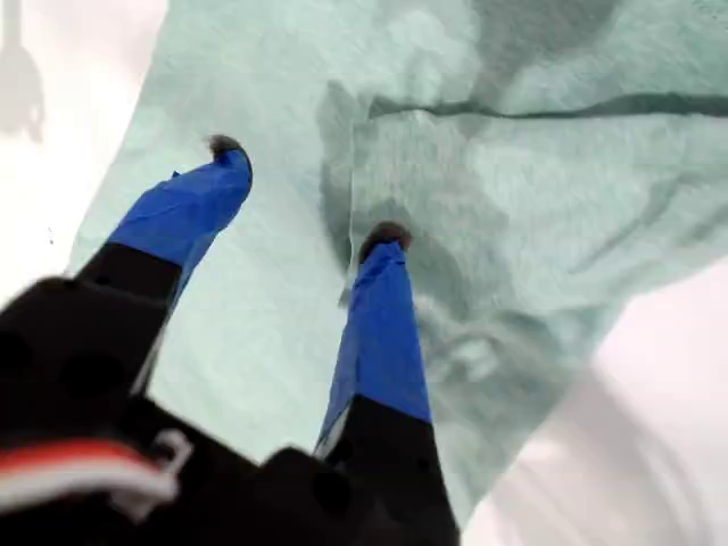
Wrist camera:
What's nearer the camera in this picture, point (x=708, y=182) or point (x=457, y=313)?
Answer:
Point (x=708, y=182).
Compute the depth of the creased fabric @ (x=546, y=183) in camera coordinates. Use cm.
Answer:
18.6 cm.
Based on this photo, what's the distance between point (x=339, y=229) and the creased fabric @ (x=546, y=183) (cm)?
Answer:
9.0 cm.
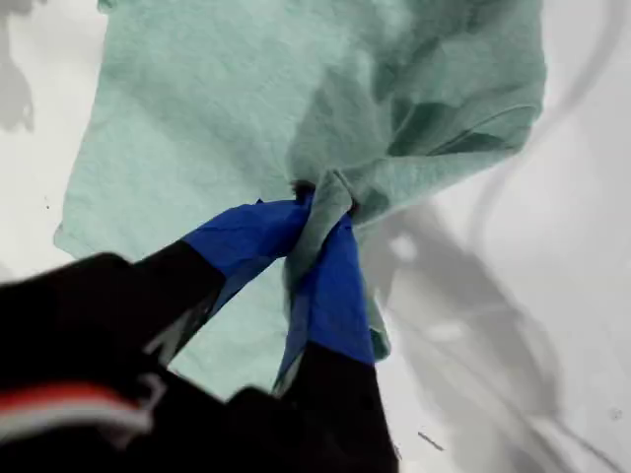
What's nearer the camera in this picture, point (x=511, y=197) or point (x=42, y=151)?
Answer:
Point (x=511, y=197).
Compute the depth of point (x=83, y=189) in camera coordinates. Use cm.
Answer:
36.7 cm.
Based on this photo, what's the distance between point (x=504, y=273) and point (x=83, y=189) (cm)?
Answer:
30.1 cm.
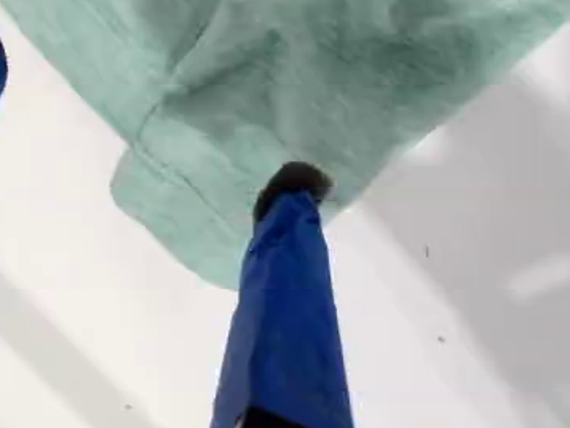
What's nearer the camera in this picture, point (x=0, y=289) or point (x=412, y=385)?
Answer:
Point (x=412, y=385).
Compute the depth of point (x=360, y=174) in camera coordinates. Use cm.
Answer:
18.1 cm.
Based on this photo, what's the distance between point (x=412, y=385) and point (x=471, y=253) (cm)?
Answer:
4.9 cm.
